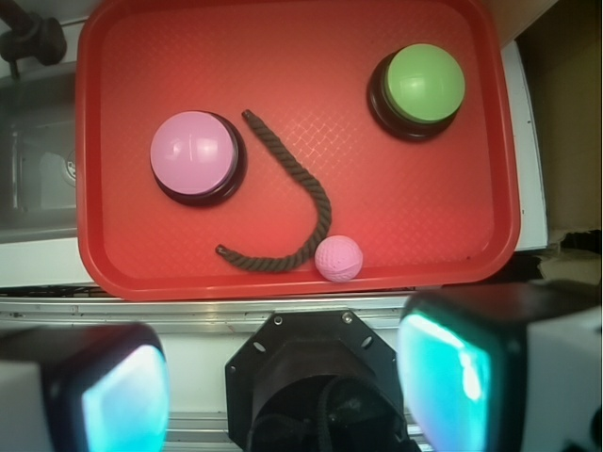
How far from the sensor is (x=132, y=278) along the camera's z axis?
11.41 inches

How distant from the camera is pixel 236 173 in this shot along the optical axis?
10.86 inches

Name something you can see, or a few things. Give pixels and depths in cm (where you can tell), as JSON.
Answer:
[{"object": "grey sink", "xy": [28, 159], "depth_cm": 29.6}, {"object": "small dimpled pink ball", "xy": [340, 258], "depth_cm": 26.2}, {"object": "pink button", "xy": [193, 153], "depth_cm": 25.5}, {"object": "green-topped button", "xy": [425, 84], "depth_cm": 25.8}, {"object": "dark green rope", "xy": [318, 201]}, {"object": "red tray", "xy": [283, 76], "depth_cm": 29.5}]

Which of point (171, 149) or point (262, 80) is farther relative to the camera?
point (262, 80)

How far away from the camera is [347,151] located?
0.293 m

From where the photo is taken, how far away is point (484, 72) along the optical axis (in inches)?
11.44

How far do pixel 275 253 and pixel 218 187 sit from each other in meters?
0.080

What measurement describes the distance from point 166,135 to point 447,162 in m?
0.257

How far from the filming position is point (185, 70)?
11.64 inches

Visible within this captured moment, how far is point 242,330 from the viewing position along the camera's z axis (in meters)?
0.286

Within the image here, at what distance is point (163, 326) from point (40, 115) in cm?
24.9

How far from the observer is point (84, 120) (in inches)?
11.12

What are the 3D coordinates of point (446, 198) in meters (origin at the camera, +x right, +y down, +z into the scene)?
(0.152, -0.031, 0.291)

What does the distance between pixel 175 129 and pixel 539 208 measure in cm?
35.9

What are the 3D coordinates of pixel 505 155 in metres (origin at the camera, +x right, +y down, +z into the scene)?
(0.206, -0.070, 0.280)

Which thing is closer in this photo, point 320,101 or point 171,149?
point 171,149

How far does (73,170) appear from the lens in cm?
29.5
